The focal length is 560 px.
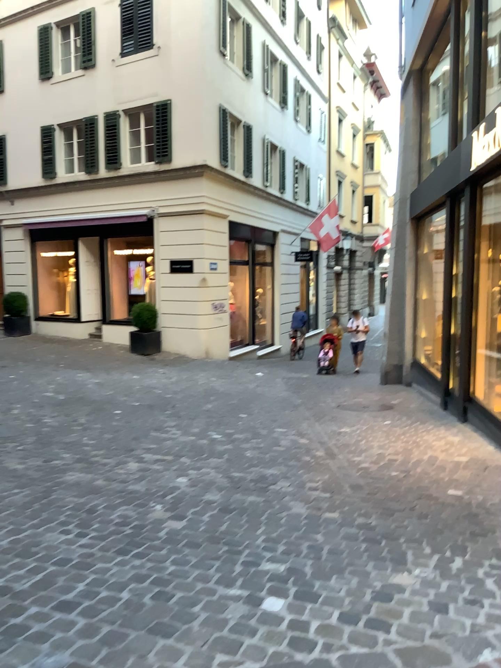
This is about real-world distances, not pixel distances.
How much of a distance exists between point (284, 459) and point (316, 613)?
2.40 metres

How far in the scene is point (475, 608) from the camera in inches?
84.0

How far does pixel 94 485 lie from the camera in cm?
359

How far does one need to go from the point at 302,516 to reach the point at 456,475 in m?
1.58

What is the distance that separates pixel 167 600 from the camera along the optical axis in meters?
2.16

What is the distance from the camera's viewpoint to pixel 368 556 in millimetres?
2590

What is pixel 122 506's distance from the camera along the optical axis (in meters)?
3.20

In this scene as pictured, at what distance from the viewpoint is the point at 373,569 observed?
2455 mm

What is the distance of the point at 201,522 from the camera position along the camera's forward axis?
9.75ft

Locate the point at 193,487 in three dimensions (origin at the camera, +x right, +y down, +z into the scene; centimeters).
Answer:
(-36, 104, 359)

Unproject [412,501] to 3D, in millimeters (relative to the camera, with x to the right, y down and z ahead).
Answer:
(1007, 1079, 3441)

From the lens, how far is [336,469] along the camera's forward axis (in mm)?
4184

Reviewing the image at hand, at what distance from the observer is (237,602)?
2.14 metres

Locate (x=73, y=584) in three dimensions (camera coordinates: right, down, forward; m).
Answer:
(-0.72, 1.05, 2.26)
